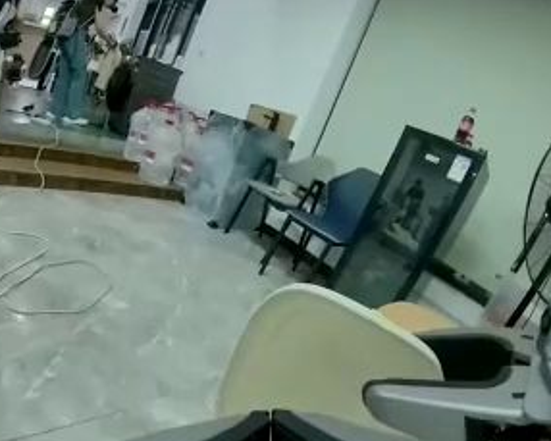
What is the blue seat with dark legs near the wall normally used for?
Sitting on
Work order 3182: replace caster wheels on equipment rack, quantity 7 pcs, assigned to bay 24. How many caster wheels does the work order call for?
The work order calls for 7 pcs of caster wheels.
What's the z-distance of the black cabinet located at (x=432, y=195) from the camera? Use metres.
Looks like 1.18 m.
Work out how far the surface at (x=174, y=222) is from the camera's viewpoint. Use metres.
The surface at (x=174, y=222) sits about 1.97 m away.
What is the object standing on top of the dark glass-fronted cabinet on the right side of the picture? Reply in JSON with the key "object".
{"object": "bottle"}
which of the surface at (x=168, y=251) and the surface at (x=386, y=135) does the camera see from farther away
The surface at (x=386, y=135).
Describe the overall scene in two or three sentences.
The picture shows a tilted view of an indoor room with a shiny grey floor and pale walls. Chairs and a dark cabinet stand along the wall, and plastic-wrapped goods are stacked beside a low step. On the raised area at the upper left, a person is standing, and a white cable lies on the floor.
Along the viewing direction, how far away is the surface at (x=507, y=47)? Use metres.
Around 1.55 m.
